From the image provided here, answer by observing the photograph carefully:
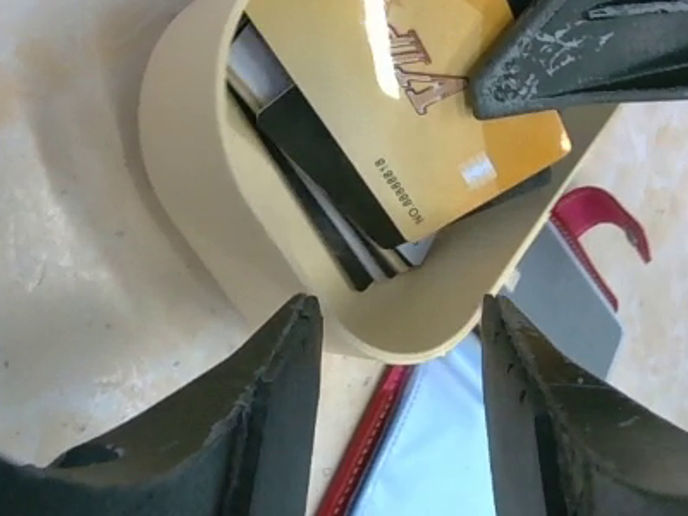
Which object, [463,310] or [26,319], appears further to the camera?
[463,310]

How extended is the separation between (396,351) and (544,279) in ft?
0.365

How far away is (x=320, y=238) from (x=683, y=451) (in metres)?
0.146

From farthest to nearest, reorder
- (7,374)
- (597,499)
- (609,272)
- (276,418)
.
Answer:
(609,272) → (7,374) → (276,418) → (597,499)

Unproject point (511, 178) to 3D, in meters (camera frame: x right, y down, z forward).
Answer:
(0.046, -0.022, 0.201)

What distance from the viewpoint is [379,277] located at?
0.720ft

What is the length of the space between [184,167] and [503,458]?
0.089 meters

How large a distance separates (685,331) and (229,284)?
0.283 metres

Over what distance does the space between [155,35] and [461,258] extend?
10.2 cm

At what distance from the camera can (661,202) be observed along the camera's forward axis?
0.358m

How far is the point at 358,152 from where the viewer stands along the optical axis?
190 mm

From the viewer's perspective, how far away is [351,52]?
0.577ft

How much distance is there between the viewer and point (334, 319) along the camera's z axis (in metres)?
0.164

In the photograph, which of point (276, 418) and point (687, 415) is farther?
point (687, 415)

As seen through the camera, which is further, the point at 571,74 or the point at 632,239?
the point at 632,239

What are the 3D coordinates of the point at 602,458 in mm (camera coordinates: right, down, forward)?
(25, 19, 71)

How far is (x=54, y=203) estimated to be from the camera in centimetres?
16.7

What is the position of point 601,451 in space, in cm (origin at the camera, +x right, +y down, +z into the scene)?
(2.6, 1.9, 7.4)

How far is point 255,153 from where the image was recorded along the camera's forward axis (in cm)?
19.9

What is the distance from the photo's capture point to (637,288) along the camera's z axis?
1.115 ft

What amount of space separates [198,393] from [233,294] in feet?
0.276

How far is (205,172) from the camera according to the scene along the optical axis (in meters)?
0.154

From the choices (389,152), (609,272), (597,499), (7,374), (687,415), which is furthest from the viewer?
(687,415)
